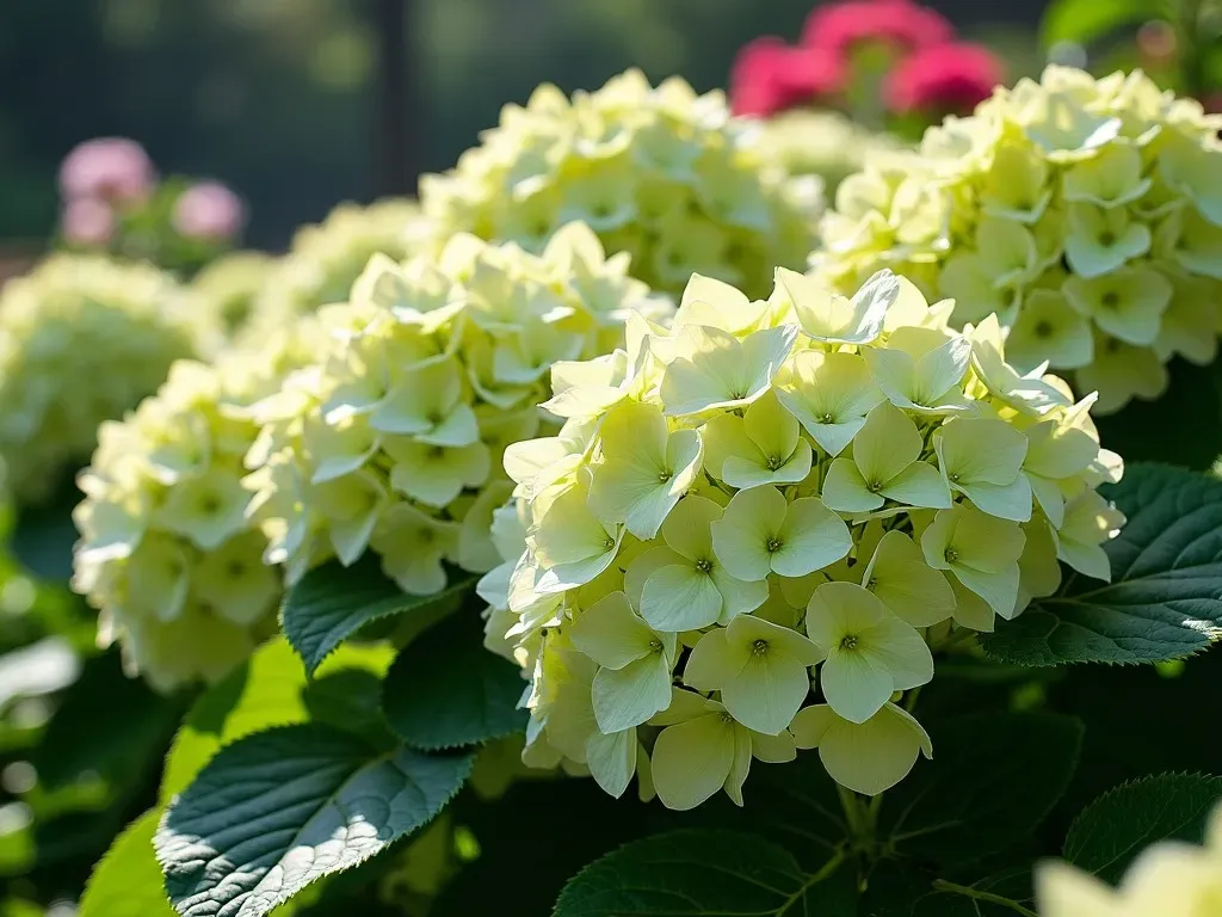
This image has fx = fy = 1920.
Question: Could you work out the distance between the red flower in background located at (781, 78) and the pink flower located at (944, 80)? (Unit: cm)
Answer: Approximately 13.5 centimeters.

